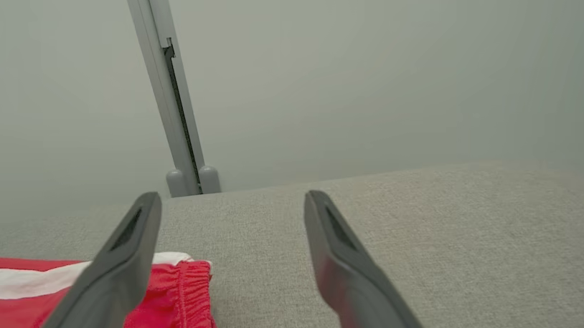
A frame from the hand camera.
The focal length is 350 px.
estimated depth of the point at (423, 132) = 734 mm
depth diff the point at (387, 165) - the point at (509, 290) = 497 mm
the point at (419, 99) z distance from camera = 702 mm
